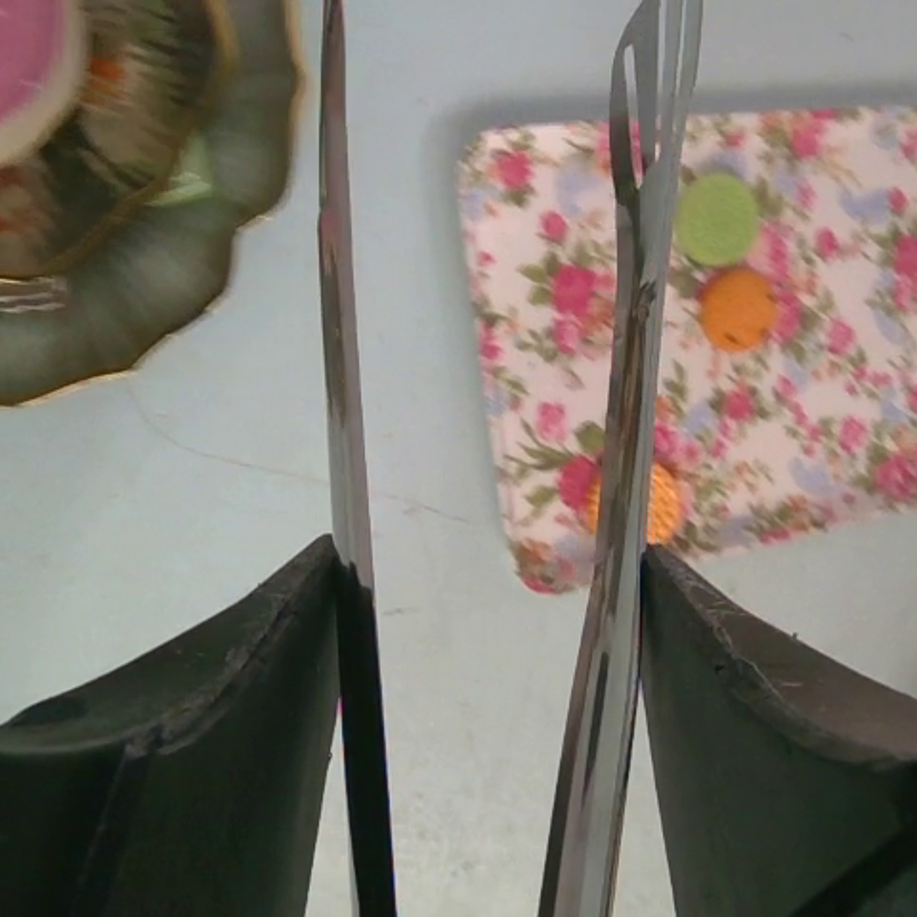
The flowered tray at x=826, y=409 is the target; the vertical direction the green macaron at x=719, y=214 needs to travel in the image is down.
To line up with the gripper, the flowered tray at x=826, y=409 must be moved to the left in this image.
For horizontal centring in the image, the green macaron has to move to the left.
